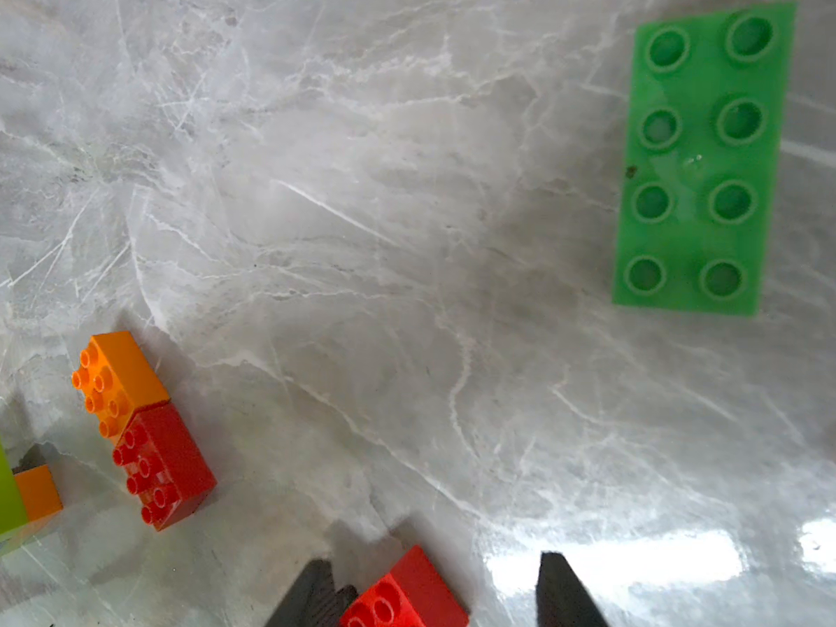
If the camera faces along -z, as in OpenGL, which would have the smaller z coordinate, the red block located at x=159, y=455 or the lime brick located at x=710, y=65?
The red block.
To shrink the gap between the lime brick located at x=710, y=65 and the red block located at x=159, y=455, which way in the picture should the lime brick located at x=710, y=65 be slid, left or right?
Left.
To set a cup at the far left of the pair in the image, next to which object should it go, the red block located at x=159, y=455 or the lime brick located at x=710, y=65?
The red block.
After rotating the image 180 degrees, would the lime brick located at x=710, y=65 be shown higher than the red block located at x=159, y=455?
No.
